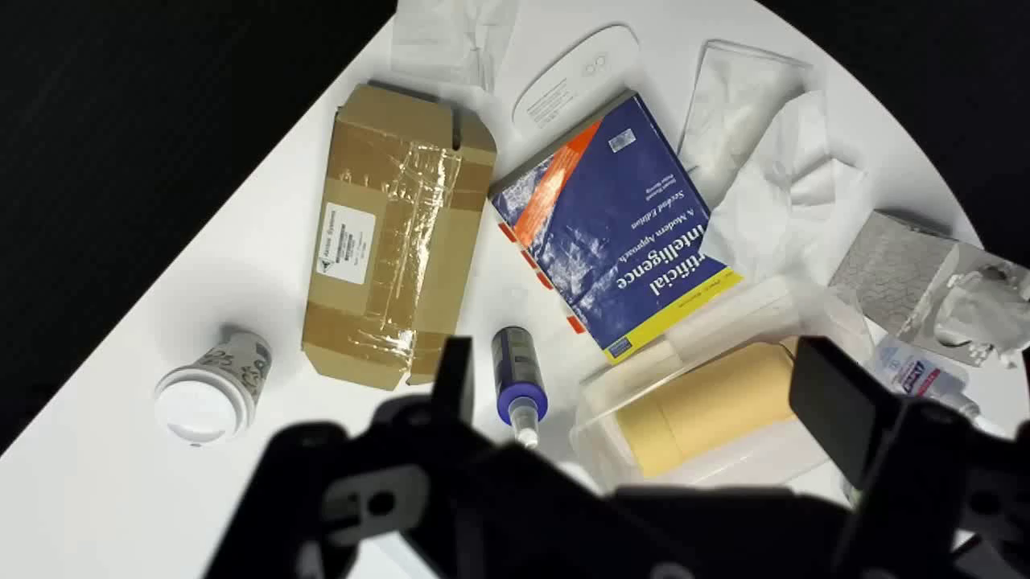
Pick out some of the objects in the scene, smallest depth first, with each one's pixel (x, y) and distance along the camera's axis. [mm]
- white paper coffee cup: [212, 399]; 557 mm
- purple marker: [522, 402]; 559 mm
- brown cardboard box: [408, 179]; 568 mm
- clear plastic bag: [459, 42]; 584 mm
- crumpled white tissue: [976, 307]; 585 mm
- gray tissue box: [900, 272]; 620 mm
- blue textbook: [608, 212]; 622 mm
- crumpled white tissue: [739, 89]; 623 mm
- crumpled white tissue: [780, 200]; 636 mm
- yellow cylindrical object: [737, 393]; 670 mm
- clear plastic bottle: [904, 368]; 708 mm
- clear plastic container: [775, 309]; 712 mm

